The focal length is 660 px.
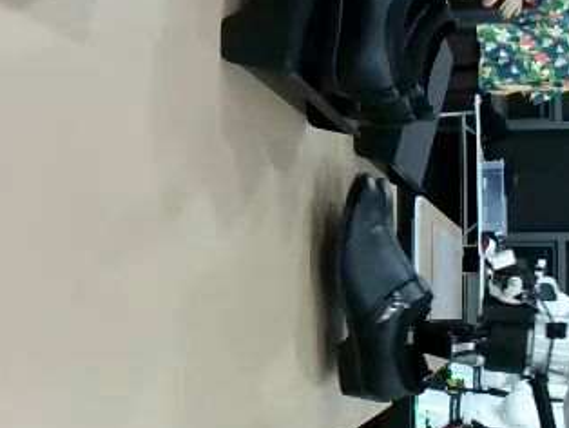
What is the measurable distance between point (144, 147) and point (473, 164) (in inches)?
177.41

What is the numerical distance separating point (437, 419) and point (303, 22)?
185.8 cm

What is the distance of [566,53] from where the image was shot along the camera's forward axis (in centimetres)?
286.4

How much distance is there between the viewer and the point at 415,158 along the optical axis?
102.3 centimetres

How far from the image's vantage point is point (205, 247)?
52.4 centimetres

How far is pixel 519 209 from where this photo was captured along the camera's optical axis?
4754 mm

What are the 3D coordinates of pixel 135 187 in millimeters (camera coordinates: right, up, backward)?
(-101, 19, -436)

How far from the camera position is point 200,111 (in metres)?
0.523

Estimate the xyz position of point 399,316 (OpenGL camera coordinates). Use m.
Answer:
(0.133, -0.118, -0.747)

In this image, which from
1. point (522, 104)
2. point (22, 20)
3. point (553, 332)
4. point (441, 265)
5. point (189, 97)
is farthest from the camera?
point (522, 104)

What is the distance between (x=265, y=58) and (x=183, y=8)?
8.4cm

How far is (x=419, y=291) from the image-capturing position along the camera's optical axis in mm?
784

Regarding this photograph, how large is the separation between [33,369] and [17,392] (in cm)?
1.8

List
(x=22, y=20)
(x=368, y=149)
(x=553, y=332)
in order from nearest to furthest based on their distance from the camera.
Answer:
(x=22, y=20) → (x=553, y=332) → (x=368, y=149)

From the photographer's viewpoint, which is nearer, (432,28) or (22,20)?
(22,20)

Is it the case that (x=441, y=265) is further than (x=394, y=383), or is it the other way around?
(x=441, y=265)

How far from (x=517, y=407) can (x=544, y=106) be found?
3357 millimetres

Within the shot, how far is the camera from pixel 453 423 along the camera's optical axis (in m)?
2.173

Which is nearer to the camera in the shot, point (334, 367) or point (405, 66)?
point (405, 66)

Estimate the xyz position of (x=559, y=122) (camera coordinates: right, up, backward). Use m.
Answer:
(2.053, 0.730, -4.646)

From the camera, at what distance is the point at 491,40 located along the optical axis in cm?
297.9

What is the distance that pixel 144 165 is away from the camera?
446mm

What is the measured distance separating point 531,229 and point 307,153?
4.351 m
